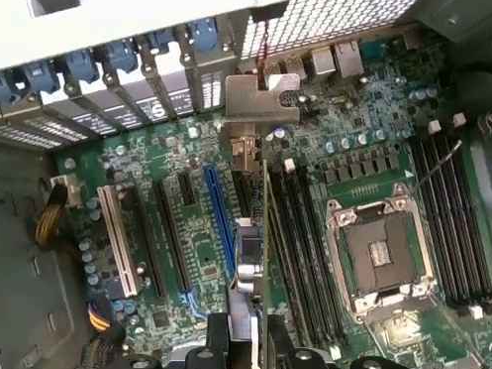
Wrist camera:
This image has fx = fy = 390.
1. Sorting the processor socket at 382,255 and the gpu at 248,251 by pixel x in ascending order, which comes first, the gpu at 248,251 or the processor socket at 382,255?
the gpu
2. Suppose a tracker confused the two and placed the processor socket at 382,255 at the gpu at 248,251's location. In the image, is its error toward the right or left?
left
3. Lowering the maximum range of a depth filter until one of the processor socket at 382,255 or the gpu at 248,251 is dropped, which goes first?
the processor socket
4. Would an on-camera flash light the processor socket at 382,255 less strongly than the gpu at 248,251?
yes
